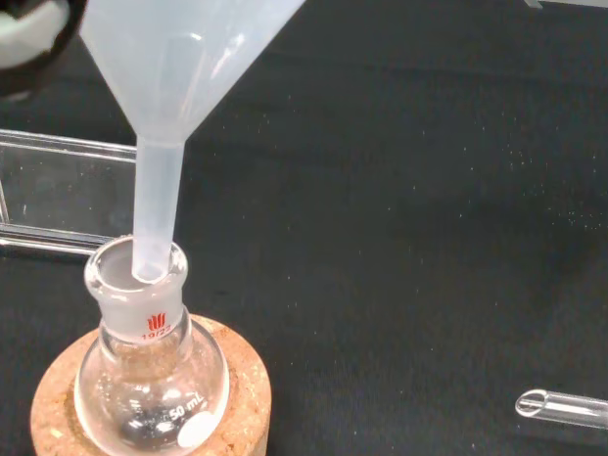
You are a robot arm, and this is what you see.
- which one closer to camera, the flask located at <149, 368> or the spot at <536, 28>?
= flask located at <149, 368>
- Can you tell me which is farther away, the spot at <391, 130> or the spot at <341, 68>?
= spot at <341, 68>
- What is the distance between the camera and the spot at <126, 254> in cm? Number only.
= 16.9
- Depth reading at the spot at <191, 207> in cm? Number only.
= 34.5
